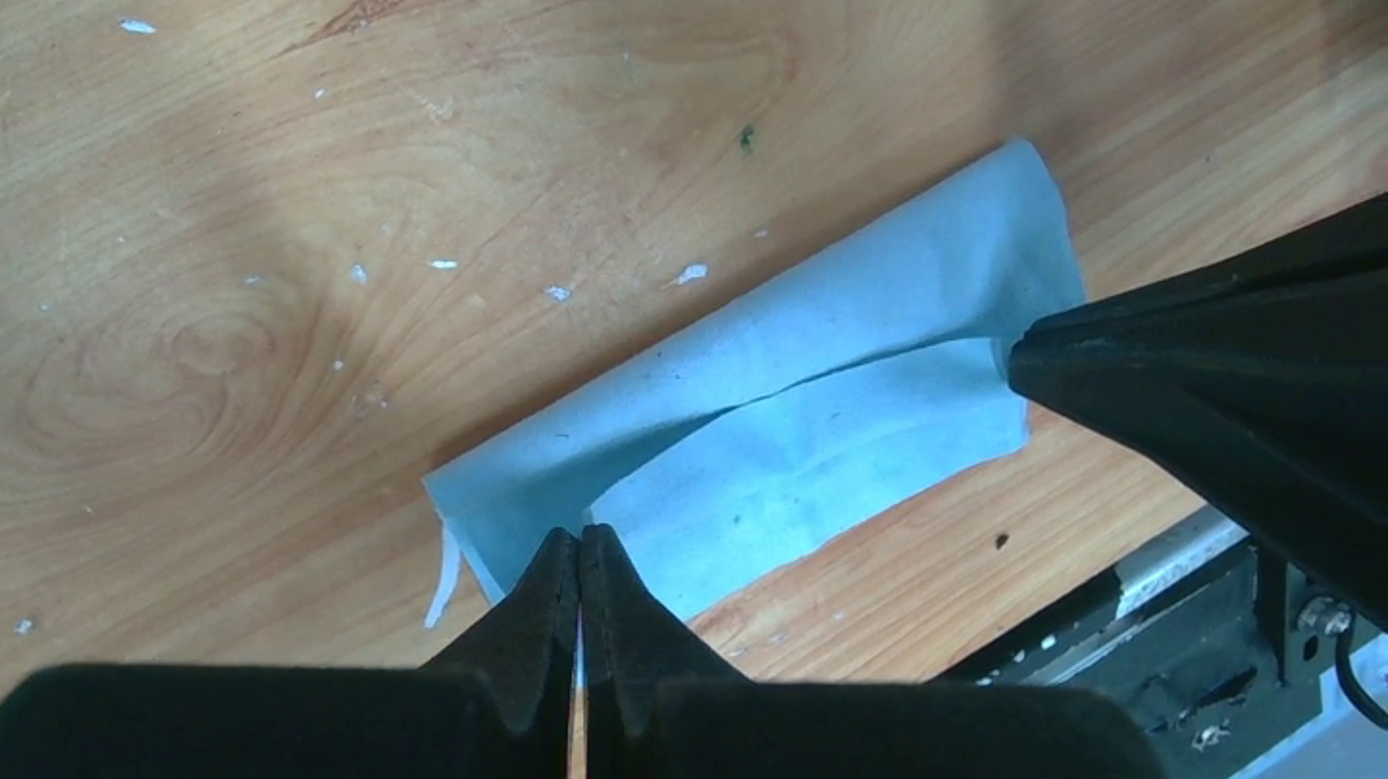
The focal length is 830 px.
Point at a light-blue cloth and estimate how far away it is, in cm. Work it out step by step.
Position in the image: (824, 399)
Edge pixels: (488, 596), (1075, 261)
Size in pixels = √((1075 - 488)² + (596 - 261)²) = 676 px
Physical size ≈ 14.0 cm
Depth = focal length · physical size / size in pixels = 830 · 14.0 / 676 = 17.2 cm
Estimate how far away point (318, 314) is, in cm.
13.8
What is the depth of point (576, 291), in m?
0.151
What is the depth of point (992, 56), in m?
0.160
